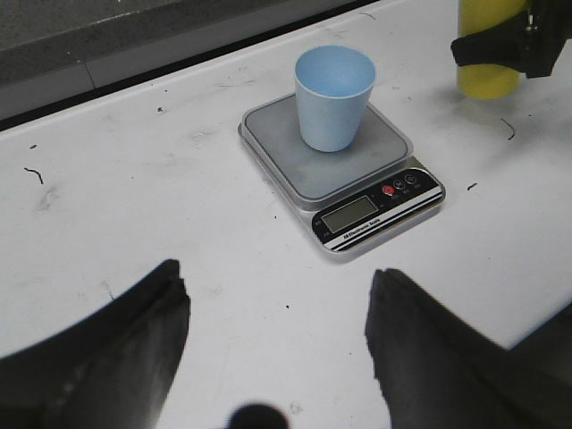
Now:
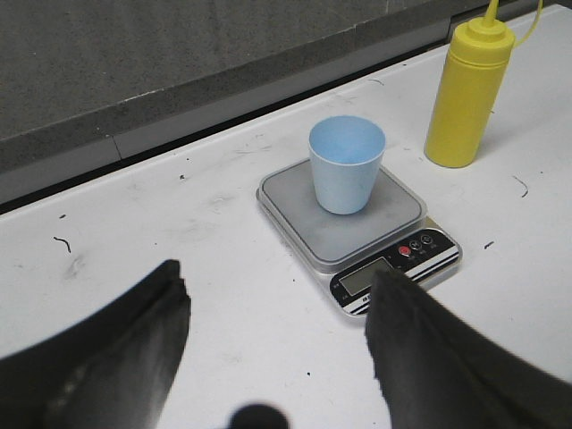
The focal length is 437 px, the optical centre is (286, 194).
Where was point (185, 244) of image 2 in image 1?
[164, 179]
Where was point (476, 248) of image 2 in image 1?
[460, 189]
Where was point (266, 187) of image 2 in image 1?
[249, 122]
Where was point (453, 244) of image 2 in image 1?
[437, 184]
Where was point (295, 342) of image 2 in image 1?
[275, 277]
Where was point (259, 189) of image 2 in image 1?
[241, 124]
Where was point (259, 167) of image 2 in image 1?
[242, 102]
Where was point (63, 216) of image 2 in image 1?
[33, 146]
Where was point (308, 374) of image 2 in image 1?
[287, 307]
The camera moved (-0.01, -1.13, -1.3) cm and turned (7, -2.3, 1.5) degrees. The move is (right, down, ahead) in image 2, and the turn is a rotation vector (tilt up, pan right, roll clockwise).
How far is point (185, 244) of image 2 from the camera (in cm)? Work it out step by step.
Match in image 1: (164, 179)
Lens distortion: small
With the camera's turn undone = (164, 179) rotated by (-7, 2.3, -1.5) degrees = (183, 235)
Disparity in y = 235 - 244 = -9 px, too small to triangulate
Depth by eye: about 49.2 cm
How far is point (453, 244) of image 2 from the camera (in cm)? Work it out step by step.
Match in image 1: (437, 184)
Lens distortion: small
With the camera's turn undone = (437, 184) rotated by (-7, 2.3, -1.5) degrees = (458, 234)
Disparity in y = 234 - 244 = -10 px
Pixels from centre = 234 - 194 = 40 px
Depth = (focal length * move down - pixels from centre * move ahead) / disparity = (437 * (-1.13) - 40 * (-1.3)) / (-10) = (-493.81 - (-52)) / (-10) = -441.81 / (-10) = 44.2 cm
